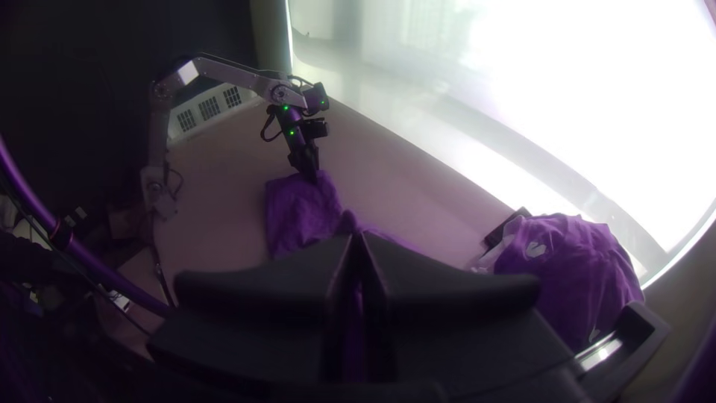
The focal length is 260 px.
1. Point x=274, y=26 is how far from the camera? In inches, please. Tell me briefly.
The depth is 49.6 inches.
2. Give an estimate of the distance between point x=474, y=86 and point x=525, y=106. In inches, please. Tell me briefly.
My estimate is 6.1 inches.
3. How far away from the viewer does point x=203, y=234 sit? In inches, please. Tell me briefly.
The depth is 20.3 inches.
